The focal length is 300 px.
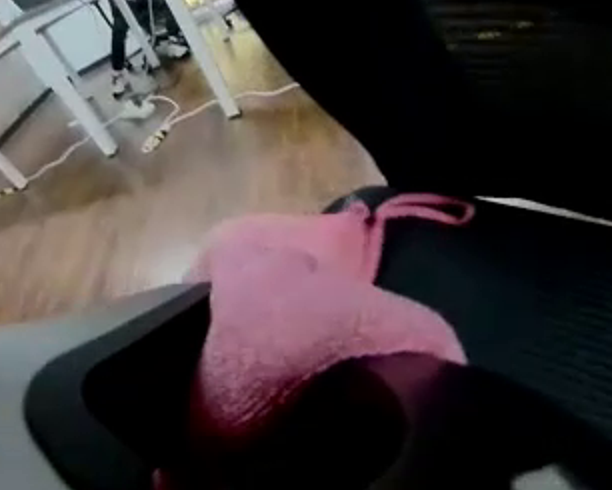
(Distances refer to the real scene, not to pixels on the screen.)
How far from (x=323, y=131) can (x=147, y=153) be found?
2.462 ft

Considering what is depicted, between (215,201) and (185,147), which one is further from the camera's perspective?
(185,147)

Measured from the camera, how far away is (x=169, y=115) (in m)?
1.258

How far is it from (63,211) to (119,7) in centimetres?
154.4

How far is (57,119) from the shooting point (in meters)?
1.784

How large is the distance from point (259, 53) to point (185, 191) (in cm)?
99.3

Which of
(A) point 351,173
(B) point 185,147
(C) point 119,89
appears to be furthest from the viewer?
(C) point 119,89

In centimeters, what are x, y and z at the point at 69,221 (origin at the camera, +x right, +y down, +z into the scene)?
(-90.2, -3.4, 96.1)

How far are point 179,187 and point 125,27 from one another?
1672mm

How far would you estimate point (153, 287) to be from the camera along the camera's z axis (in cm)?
73.5

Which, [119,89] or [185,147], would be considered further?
[119,89]

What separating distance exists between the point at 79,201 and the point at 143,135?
1.435 ft

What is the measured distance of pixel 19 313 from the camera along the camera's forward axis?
0.751 meters

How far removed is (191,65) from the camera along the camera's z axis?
1.594m

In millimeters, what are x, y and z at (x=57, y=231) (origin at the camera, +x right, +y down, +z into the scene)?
(-947, 12, 947)

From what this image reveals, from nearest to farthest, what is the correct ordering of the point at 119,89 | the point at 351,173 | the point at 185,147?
the point at 351,173, the point at 185,147, the point at 119,89

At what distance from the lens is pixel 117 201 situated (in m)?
0.971

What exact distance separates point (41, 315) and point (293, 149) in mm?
943

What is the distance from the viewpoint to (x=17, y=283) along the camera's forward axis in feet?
2.710

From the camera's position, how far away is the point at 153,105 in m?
1.349

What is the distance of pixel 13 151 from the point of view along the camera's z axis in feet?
5.404

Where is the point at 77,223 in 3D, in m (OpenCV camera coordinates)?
(-0.845, -0.029, 0.946)

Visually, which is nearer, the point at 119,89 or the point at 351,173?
the point at 351,173
